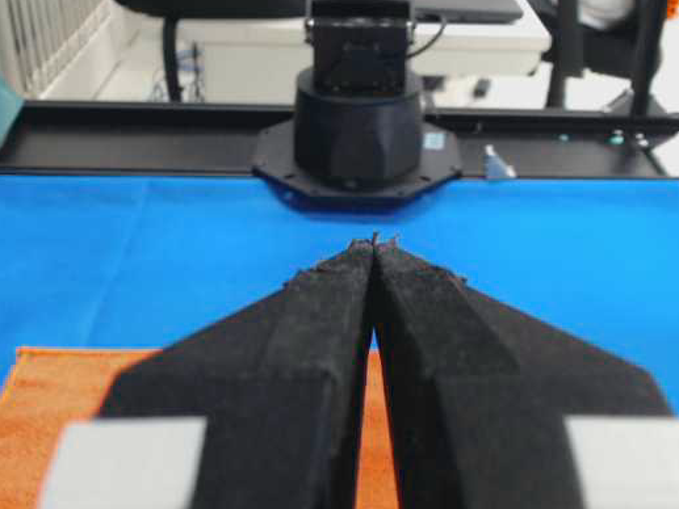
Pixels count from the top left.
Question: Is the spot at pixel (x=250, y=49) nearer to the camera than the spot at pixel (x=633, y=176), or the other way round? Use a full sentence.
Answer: The nearer to the camera, of the spot at pixel (x=633, y=176) and the spot at pixel (x=250, y=49), is the spot at pixel (x=633, y=176).

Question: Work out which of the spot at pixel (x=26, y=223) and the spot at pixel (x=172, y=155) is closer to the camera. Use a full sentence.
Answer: Depth-wise, of the spot at pixel (x=26, y=223) and the spot at pixel (x=172, y=155), the nearer is the spot at pixel (x=26, y=223).

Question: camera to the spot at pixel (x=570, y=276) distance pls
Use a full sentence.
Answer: In camera coordinates, the spot at pixel (x=570, y=276) has a depth of 69.9 centimeters.

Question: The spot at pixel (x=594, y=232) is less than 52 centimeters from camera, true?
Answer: No.

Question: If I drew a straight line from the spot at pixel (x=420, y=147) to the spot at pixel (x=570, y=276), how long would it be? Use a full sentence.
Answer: A straight line from the spot at pixel (x=420, y=147) to the spot at pixel (x=570, y=276) would be 20.6 centimeters long.

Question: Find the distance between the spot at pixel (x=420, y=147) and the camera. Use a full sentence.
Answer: Along the camera's viewing axis, the spot at pixel (x=420, y=147) is 81.9 centimeters out.

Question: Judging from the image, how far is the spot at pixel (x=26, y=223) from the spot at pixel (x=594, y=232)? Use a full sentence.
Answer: The 3D distance between the spot at pixel (x=26, y=223) and the spot at pixel (x=594, y=232) comes to 51.8 centimeters.

